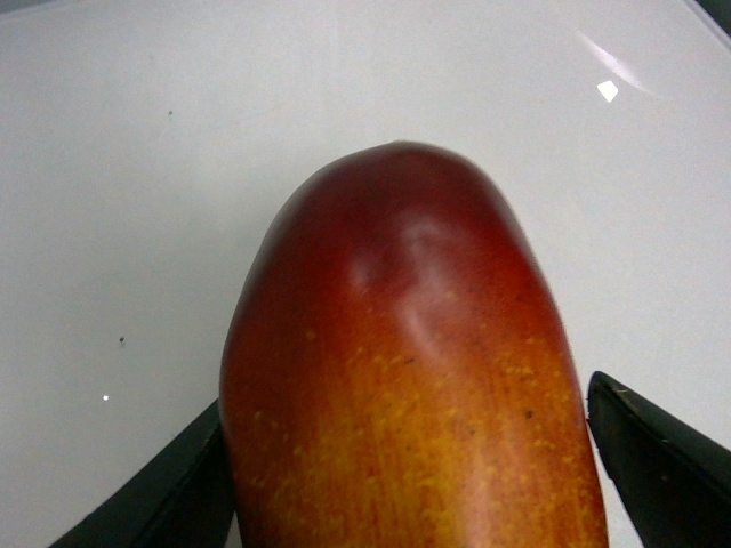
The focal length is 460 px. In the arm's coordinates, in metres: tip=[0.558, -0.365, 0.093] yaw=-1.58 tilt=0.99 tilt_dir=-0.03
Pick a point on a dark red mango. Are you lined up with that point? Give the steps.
Dark red mango: at (400, 378)
Spot straight below the gripper: (417, 386)
Gap right in the image: about -0.006 m
Gap up in the image: about -0.007 m
Image right, in the arm's axes = (cos(yaw), sin(yaw)) = (cos(-1.58), sin(-1.58)) = (-0.009, -1.000)
Image up, in the arm's axes = (-sin(yaw), cos(yaw)) = (1.000, -0.009)
Move = gap right * image right + gap up * image up = -0.006 * (-0.009, -1.000) + (-0.007) * (1.000, -0.009) = (-0.007, 0.006) m
Goal = tip + move = (0.558, -0.365) + (-0.007, 0.006) = (0.551, -0.359) m
Length of the move = sqrt((-0.007)^2 + 0.006^2) = 0.009 m
Lined up (within 0.02 m)? 0.009 < 0.02, so yes
